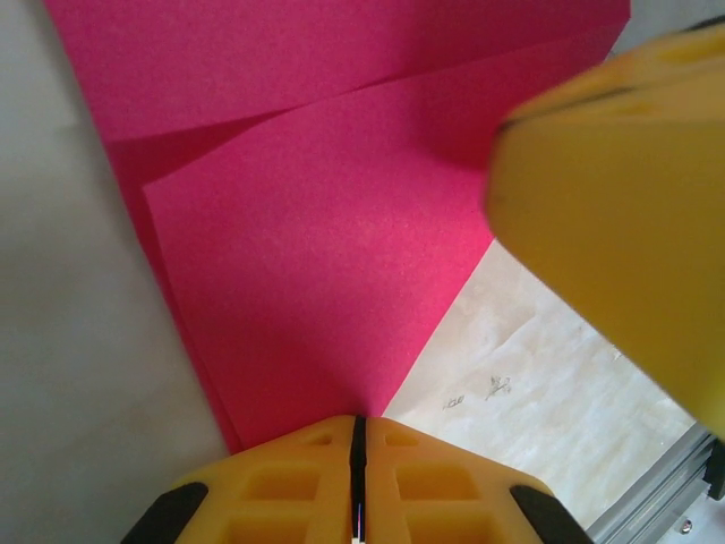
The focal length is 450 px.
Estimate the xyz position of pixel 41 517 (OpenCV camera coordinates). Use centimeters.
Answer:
(-4.6, 3.6, 6.5)

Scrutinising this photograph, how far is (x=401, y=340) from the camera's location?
91mm

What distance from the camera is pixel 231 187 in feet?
0.203

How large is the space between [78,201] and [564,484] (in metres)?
0.182

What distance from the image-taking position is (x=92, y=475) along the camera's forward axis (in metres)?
0.067

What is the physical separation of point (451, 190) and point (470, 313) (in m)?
0.032

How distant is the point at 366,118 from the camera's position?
0.069 m

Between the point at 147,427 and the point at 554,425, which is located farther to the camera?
the point at 554,425

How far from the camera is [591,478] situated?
180mm

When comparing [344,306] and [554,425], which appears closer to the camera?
[344,306]

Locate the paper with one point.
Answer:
(318, 227)

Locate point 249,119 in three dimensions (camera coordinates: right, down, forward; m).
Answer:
(-0.014, -0.021, 0.060)

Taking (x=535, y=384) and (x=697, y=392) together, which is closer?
(x=697, y=392)

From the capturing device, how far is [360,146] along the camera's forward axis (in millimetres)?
70

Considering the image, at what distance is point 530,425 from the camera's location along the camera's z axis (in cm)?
13.6

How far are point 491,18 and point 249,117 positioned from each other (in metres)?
0.045

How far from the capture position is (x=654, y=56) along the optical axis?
0.207 feet
